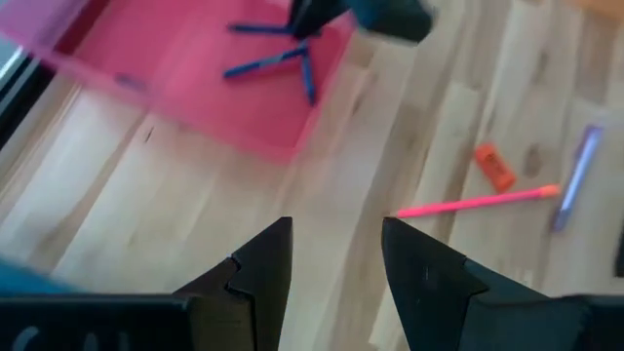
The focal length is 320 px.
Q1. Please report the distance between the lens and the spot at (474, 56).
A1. 35.7 cm

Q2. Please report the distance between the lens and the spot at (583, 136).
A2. 34.5 cm

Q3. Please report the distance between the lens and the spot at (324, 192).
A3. 30.1 cm

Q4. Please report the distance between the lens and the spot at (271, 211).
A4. 29.2 cm

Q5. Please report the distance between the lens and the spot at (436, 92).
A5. 34.1 cm

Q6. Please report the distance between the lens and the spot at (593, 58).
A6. 37.3 cm

